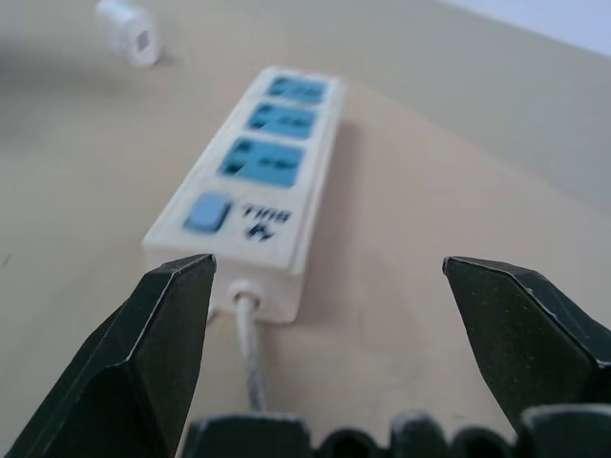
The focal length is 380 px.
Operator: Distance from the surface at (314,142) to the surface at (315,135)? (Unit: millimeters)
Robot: 8 millimeters
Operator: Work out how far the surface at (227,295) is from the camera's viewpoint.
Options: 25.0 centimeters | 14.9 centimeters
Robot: 14.9 centimeters
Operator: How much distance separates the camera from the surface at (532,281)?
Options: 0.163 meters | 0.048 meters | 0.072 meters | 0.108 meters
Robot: 0.072 meters
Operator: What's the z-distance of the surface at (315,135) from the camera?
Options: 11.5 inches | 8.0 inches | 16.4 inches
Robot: 8.0 inches
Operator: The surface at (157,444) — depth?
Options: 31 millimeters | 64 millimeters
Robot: 64 millimeters
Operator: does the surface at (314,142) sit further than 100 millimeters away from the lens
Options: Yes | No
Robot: Yes
